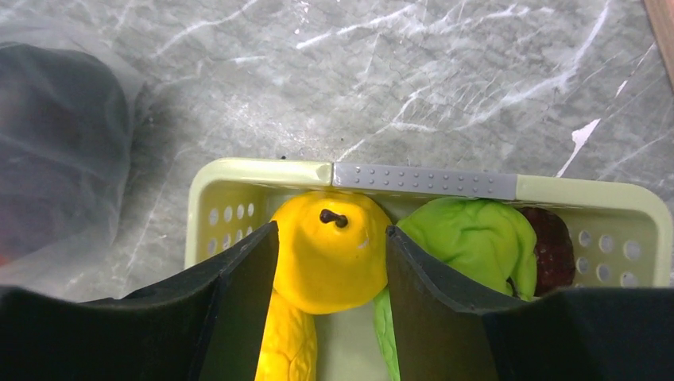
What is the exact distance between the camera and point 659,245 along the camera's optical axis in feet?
0.47

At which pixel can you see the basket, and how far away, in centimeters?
(262, 171), 15.3 centimeters

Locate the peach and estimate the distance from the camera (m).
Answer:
[330, 258], 0.155 m

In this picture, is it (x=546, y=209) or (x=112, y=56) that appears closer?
(x=546, y=209)

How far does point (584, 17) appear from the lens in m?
0.22

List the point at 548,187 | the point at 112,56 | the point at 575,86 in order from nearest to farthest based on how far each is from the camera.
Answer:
the point at 548,187
the point at 575,86
the point at 112,56

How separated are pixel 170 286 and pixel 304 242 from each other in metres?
0.08

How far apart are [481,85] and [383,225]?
12.8 cm

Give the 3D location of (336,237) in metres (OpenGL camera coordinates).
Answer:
(-0.003, -0.021, -0.152)

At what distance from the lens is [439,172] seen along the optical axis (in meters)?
0.15

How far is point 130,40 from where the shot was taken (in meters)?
0.24

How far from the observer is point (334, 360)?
234 millimetres

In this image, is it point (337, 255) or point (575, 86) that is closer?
point (337, 255)

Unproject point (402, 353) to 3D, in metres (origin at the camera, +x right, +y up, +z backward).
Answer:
(0.017, -0.046, -0.097)

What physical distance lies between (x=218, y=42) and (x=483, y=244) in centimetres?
21.4

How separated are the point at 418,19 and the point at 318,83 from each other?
7.9 centimetres

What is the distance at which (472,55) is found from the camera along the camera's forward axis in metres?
0.23

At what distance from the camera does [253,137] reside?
0.780 feet

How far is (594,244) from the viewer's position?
17.7cm
